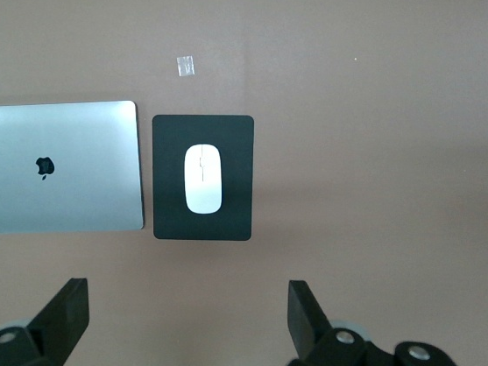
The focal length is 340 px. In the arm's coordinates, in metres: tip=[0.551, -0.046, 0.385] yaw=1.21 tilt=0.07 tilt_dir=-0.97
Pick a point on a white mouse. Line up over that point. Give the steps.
White mouse: at (202, 160)
Spot straight below the gripper: (213, 164)
Gap right in the picture ≈ -0.016 m
Gap up in the picture ≈ 0.007 m
Picture right, in the arm's axes = (cos(yaw), sin(yaw)) = (cos(1.21), sin(1.21)) = (0.353, 0.936)
Picture up, in the arm's axes = (-sin(yaw), cos(yaw)) = (-0.936, 0.353)
Move = gap right × picture right + gap up × picture up = -0.016 × (0.353, 0.936) + 0.007 × (-0.936, 0.353) = (-0.012, -0.013) m
Target = tip + move = (0.551, -0.046) + (-0.012, -0.013) = (0.539, -0.059) m
Distance to move = √((-0.012)² + (-0.013)²) = 0.018 m
Lined up already (within 0.02 m)? 0.018 < 0.02, so yes
